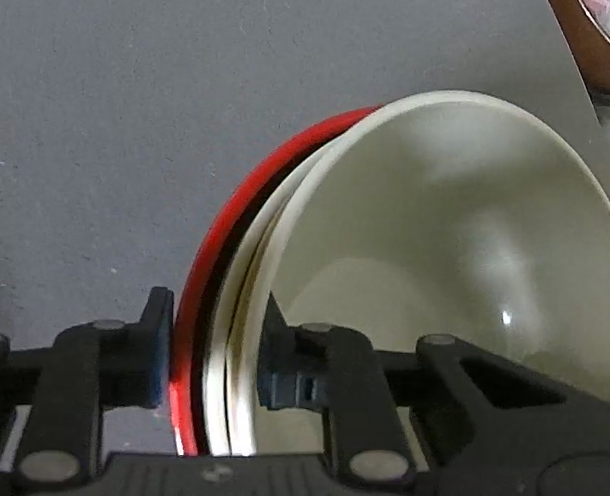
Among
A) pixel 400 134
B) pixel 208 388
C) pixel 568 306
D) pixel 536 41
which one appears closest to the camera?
pixel 208 388

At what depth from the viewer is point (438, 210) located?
0.198 m

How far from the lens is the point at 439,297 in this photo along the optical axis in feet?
0.698

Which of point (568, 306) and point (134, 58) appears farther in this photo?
point (134, 58)

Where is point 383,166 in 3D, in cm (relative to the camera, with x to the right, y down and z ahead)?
(2.5, -2.5, 17.8)

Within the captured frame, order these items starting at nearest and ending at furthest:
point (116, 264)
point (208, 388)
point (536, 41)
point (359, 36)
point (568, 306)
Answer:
point (208, 388)
point (568, 306)
point (116, 264)
point (359, 36)
point (536, 41)

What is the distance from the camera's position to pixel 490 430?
0.072 m

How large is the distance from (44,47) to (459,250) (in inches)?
7.49

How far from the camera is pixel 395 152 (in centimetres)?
17.5

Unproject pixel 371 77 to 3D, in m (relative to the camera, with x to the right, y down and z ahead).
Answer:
(0.036, -0.086, 0.280)

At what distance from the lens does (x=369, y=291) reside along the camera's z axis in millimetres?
202

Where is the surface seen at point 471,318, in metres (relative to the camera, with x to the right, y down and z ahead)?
(0.065, 0.028, 0.213)

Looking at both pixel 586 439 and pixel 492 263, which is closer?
pixel 586 439

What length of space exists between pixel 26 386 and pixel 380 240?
0.138 meters

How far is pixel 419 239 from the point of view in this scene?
0.205m

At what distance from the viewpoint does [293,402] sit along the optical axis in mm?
110

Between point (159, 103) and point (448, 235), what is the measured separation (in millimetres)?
132

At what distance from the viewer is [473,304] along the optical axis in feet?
0.697

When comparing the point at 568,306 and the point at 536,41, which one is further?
the point at 536,41

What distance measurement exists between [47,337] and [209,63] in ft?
0.458

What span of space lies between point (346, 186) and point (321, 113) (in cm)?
9.7

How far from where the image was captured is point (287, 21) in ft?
0.866

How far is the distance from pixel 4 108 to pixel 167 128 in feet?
0.233
